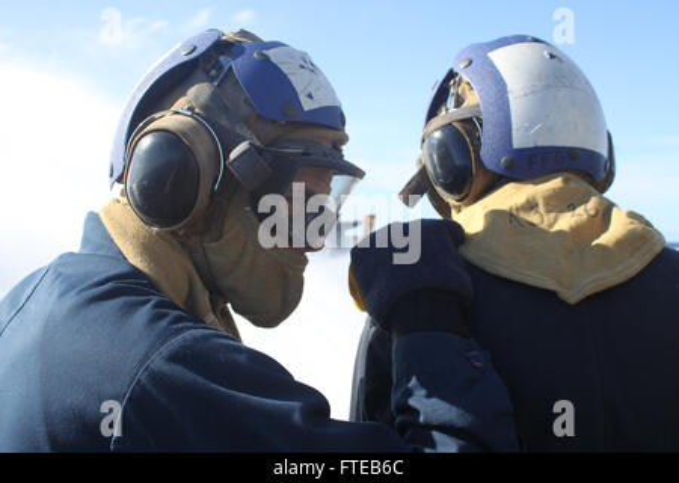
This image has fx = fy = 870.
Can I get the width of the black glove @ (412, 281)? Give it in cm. 10.5 cm
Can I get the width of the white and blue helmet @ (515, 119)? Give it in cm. Somewhere near 17.2 cm.
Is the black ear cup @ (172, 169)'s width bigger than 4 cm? Yes
